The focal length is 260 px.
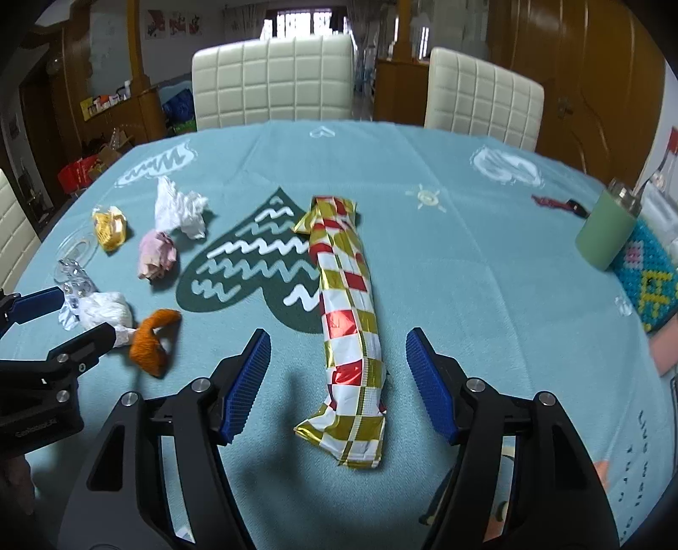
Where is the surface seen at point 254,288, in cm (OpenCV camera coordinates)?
(-5.9, 1.2, 17.8)

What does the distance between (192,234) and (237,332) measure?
10.8cm

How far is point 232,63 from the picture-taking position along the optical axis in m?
0.42

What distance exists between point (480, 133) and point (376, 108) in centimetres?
132.4

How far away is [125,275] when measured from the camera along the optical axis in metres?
0.18

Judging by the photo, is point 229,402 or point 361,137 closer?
point 229,402

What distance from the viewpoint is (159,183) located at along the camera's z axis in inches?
7.77

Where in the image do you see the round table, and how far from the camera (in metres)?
(487, 275), 0.191 metres

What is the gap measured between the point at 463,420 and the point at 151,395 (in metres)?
0.17

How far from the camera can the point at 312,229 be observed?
0.17 meters

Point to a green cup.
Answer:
[604, 233]

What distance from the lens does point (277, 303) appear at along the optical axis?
0.17m

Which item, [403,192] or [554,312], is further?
[403,192]

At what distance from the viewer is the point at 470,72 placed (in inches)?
17.97

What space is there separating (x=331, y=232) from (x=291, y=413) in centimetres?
10.8

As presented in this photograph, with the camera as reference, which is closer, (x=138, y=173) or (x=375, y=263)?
(x=375, y=263)

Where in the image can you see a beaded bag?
(648, 284)

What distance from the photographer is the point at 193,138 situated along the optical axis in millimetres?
409

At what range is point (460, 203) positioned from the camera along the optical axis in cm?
26.0

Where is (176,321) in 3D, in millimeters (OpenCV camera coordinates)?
(-113, 35, 155)
